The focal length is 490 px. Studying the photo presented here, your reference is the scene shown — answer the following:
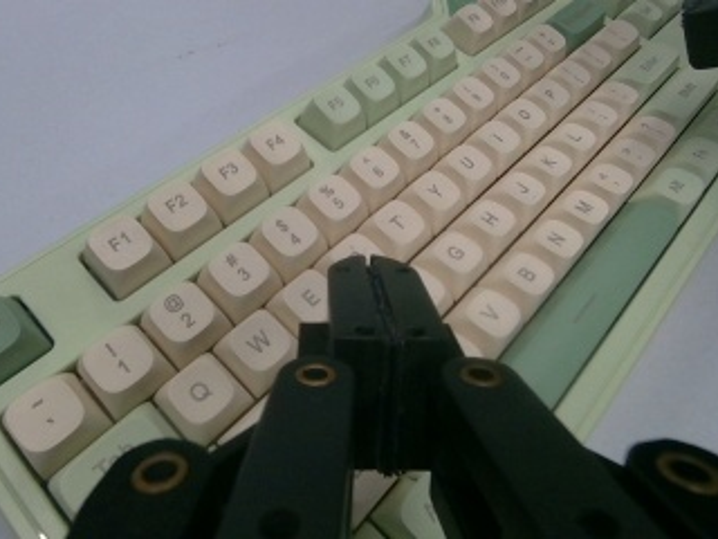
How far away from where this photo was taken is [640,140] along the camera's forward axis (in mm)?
191

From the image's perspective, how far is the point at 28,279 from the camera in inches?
4.93

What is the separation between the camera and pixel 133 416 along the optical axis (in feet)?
0.358

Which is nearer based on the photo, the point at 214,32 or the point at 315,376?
the point at 315,376

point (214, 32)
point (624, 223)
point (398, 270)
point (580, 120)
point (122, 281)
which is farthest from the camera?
point (214, 32)

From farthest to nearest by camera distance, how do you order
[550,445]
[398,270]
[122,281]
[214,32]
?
[214,32] → [122,281] → [398,270] → [550,445]

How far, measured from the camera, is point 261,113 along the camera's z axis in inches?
8.55

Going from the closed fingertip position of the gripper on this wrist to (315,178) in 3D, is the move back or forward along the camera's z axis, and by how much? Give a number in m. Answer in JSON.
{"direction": "forward", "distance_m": 0.046}

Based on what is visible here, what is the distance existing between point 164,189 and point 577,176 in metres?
0.145

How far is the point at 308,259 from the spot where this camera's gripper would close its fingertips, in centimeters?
3.3

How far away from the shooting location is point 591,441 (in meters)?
0.154

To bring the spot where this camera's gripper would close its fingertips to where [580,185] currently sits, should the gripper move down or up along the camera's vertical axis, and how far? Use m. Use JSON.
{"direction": "up", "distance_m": 0.037}

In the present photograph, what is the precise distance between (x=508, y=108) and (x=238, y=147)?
0.334ft

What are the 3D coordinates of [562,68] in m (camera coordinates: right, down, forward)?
(0.083, -0.083, 0.208)

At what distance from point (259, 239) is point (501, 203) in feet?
0.270

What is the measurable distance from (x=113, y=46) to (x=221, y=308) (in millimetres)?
182

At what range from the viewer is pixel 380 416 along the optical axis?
2.96 inches

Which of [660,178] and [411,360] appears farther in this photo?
[660,178]

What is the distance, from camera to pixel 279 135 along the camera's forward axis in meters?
0.156

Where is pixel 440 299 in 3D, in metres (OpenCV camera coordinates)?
(0.023, 0.009, 0.140)

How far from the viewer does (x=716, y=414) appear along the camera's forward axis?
164 millimetres

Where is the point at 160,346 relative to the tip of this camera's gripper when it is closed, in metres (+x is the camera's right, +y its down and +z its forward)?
(-0.051, 0.012, 0.007)

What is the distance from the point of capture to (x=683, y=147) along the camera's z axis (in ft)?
0.638

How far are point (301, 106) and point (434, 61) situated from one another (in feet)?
0.187

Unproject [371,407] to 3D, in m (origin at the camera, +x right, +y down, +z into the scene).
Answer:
(0.002, 0.021, 0.075)

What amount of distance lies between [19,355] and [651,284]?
0.183 m

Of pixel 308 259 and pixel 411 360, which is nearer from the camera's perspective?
pixel 411 360
